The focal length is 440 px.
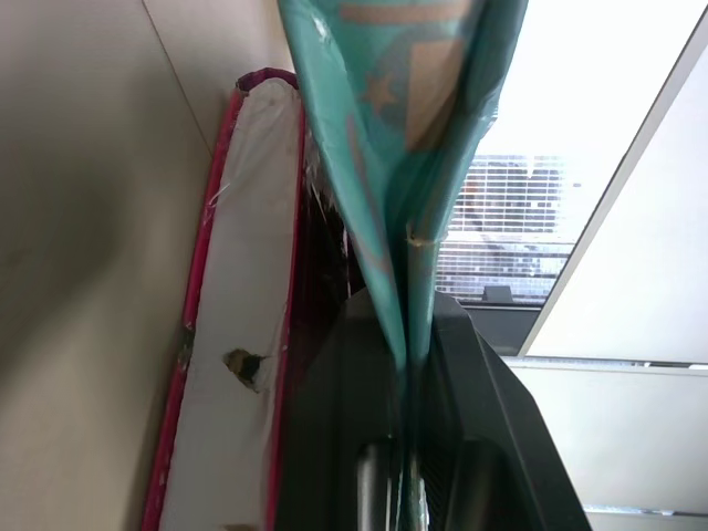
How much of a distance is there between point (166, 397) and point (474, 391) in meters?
0.077

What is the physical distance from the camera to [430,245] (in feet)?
0.203

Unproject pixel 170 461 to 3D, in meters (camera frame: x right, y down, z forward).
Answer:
(-0.041, 0.044, 0.097)

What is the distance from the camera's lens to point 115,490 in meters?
0.088

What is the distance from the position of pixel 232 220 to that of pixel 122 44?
4.7 cm

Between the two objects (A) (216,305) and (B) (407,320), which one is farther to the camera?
(A) (216,305)

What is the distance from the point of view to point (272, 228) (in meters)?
0.116

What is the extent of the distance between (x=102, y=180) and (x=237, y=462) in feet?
0.212

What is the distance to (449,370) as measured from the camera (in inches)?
2.53

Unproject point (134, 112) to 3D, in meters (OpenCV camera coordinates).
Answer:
(-0.047, -0.033, 0.093)

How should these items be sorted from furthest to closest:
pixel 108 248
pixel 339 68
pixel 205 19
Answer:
pixel 205 19 > pixel 108 248 > pixel 339 68

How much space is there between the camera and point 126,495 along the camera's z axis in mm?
91

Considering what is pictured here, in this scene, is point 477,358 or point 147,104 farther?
point 147,104

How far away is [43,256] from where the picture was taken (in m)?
0.070

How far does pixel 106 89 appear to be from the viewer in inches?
3.31

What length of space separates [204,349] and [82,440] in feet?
0.103

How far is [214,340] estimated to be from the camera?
0.346ft

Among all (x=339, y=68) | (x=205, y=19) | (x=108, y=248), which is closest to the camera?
(x=339, y=68)

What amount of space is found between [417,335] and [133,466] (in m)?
0.071

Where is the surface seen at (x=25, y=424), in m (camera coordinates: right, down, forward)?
(-0.052, 0.025, 0.068)

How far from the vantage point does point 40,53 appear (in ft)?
0.224

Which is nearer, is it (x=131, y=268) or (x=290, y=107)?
(x=131, y=268)

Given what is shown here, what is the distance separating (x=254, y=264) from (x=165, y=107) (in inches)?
1.72
